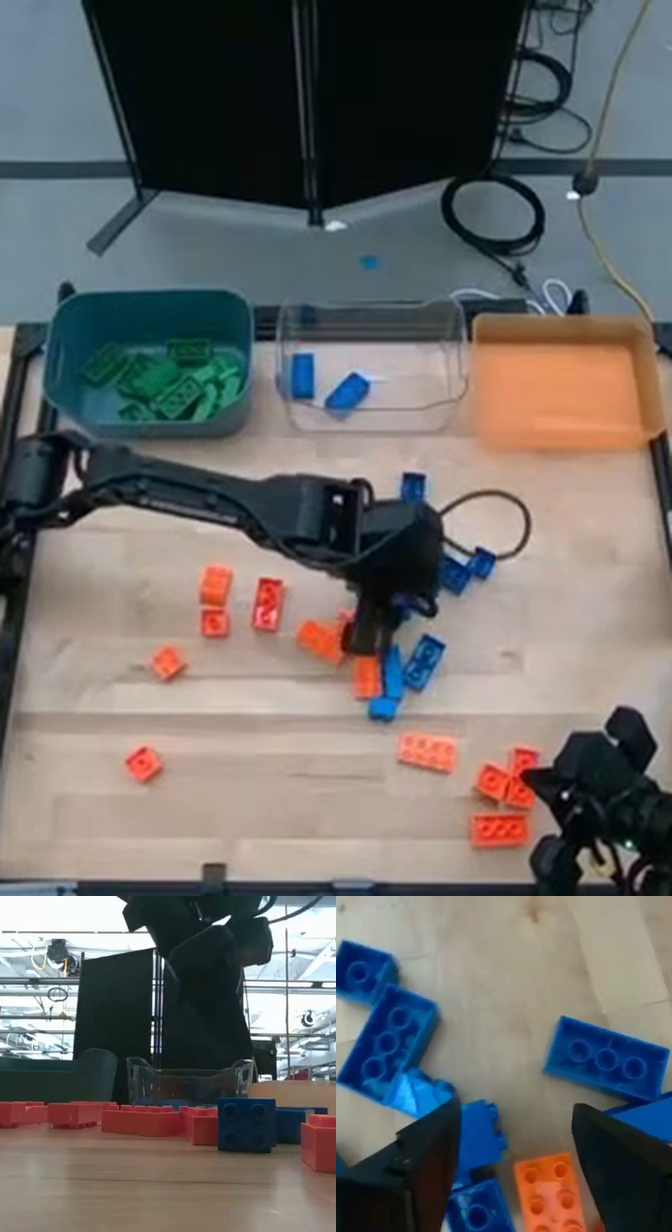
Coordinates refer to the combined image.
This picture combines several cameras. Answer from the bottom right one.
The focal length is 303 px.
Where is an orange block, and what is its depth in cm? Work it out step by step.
Pixel: (549, 1186)
Endpoints: (520, 1201), (579, 1190)
Span in the image = √((579 - 520)² + (1201 - 1190)²) = 60 px
Actual span ≈ 3.1 cm
Distance = focal length × actual span / span in the image = 303 × 3.1 / 60 = 15.7 cm
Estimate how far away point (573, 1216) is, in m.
0.15
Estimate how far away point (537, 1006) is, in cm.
19.4
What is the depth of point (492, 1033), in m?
0.19
